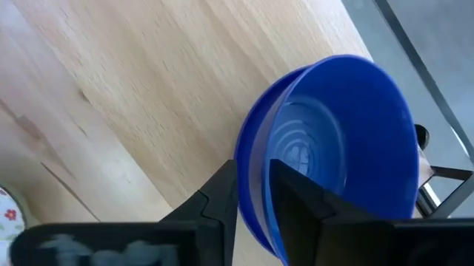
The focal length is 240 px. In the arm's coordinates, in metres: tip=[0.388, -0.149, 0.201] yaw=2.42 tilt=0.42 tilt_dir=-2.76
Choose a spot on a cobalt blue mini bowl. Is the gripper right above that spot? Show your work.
Cobalt blue mini bowl: pixel (334, 140)
Spot straight below the gripper: (232, 160)
Error right in the image ≈ 0.072 m
Error up in the image ≈ 0.014 m
Image right, in the arm's axes = (cos(yaw), sin(yaw)) = (cos(2.42), sin(2.42)) = (-0.751, 0.661)
Image up, in the arm's axes = (-sin(yaw), cos(yaw)) = (-0.661, -0.751)
Move = error right · image right + error up · image up = 0.072 · (-0.751, 0.661) + 0.014 · (-0.661, -0.751) = (-0.063, 0.037) m
Target = tip + move = (0.388, -0.149) + (-0.063, 0.037) = (0.325, -0.112) m
Distance to move = √((-0.063)² + 0.037²) = 0.073 m
Lined up (within 0.02 m)? 0.073 ≥ 0.02, so no
